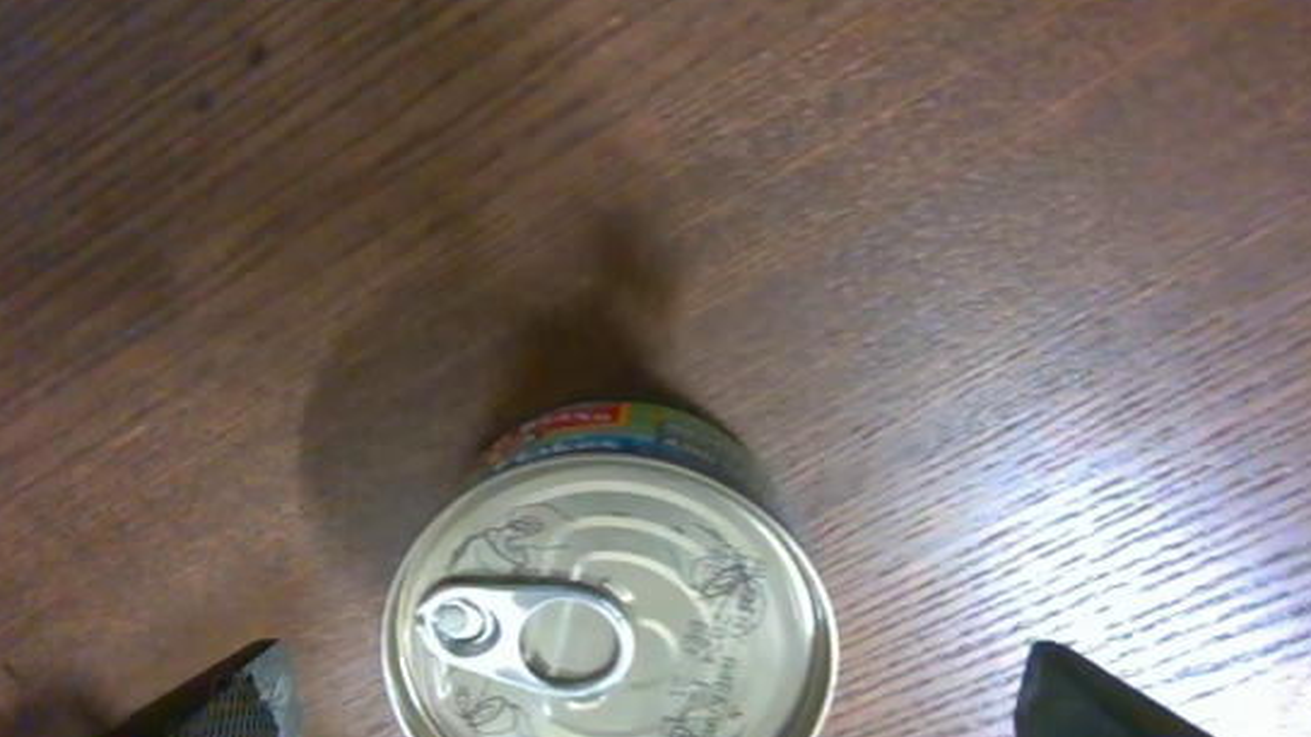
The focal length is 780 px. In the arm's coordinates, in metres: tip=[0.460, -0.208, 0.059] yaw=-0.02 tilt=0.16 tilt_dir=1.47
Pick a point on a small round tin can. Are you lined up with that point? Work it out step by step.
Small round tin can: at (608, 629)
Where the gripper would land: (660, 549)
Gap right in the image ≈ -0.009 m
Gap up in the image ≈ -0.015 m
Image right, in the arm's axes = (cos(yaw), sin(yaw)) = (cos(-0.02), sin(-0.02)) = (1.000, -0.020)
Image up, in the arm's axes = (-sin(yaw), cos(yaw)) = (0.020, 1.000)
Move = gap right · image right + gap up · image up = -0.009 · (1.000, -0.020) + (-0.015) · (0.020, 1.000) = (-0.009, -0.015) m
Goal = tip + move = (0.460, -0.208) + (-0.009, -0.015) = (0.451, -0.223) m
Distance to move = √((-0.009)² + (-0.015)²) = 0.017 m
Lined up (within 0.02 m)? 0.017 < 0.02, so yes
